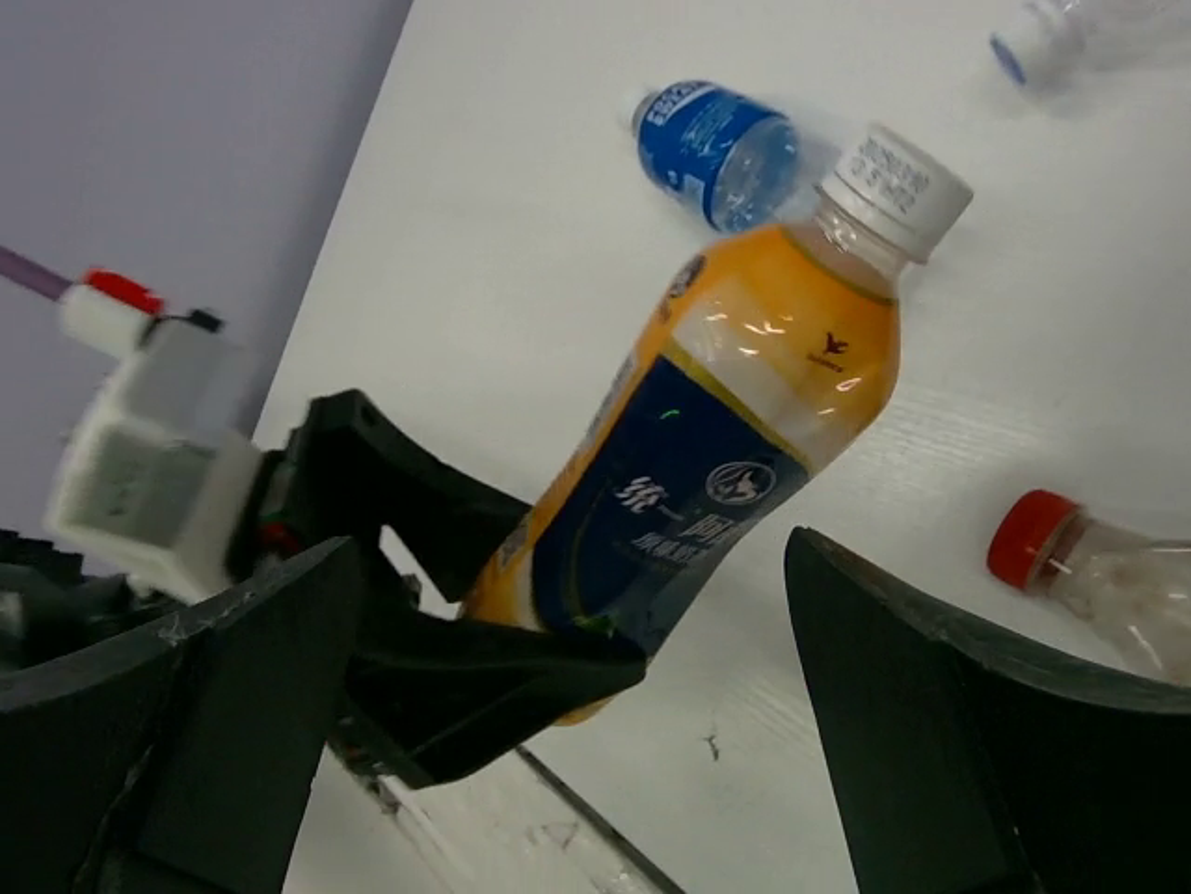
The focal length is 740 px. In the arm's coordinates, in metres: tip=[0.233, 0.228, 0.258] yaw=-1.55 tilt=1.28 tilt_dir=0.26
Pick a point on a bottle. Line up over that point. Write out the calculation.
Bottle: pixel (763, 362)
Going straight down, the gripper lands at: (920, 624)
Error right in the image ≈ 0.027 m, after correcting for the viewing angle (in raw pixels, the point is left of the landing spot)
Error up in the image ≈ 0.046 m
Image right, in the arm's axes = (cos(yaw), sin(yaw)) = (cos(-1.55), sin(-1.55)) = (0.021, -1.000)
Image up, in the arm's axes = (-sin(yaw), cos(yaw)) = (1.000, 0.021)
Move = error right * image right + error up * image up = 0.027 * (0.021, -1.000) + 0.046 * (1.000, 0.021) = (0.047, -0.026) m
New position = tip + move = (0.233, 0.228) + (0.047, -0.026) = (0.280, 0.202) m
Distance to move = sqrt(0.047^2 + (-0.026)^2) = 0.054 m
Already lined up (within 0.02 m)? 0.054 >= 0.02, so no
